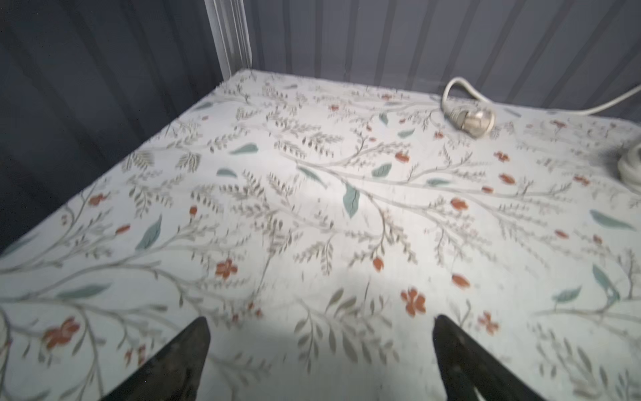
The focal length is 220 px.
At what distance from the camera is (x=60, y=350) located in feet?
0.404

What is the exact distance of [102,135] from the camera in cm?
24.5

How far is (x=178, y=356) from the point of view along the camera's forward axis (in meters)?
0.076

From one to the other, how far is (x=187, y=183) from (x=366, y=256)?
173 millimetres

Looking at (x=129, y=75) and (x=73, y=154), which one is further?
(x=129, y=75)

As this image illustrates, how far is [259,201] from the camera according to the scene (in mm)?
200

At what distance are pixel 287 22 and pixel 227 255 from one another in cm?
39.4

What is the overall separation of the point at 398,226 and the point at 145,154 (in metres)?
0.264

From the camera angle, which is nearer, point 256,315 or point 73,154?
point 256,315

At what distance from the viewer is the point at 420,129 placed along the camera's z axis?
291 mm

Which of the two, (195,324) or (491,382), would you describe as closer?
(491,382)

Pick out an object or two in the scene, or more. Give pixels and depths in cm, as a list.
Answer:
- floral mat [312, 174]: 22.6 cm

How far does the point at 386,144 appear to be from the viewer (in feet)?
0.869

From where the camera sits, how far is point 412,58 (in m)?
0.381

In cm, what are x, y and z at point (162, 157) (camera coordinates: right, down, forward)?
(-16.6, -4.2, 23.5)

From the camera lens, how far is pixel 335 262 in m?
0.164

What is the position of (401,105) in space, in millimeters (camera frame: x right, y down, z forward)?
(120, -131, 333)

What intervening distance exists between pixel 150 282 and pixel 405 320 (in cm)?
16.6
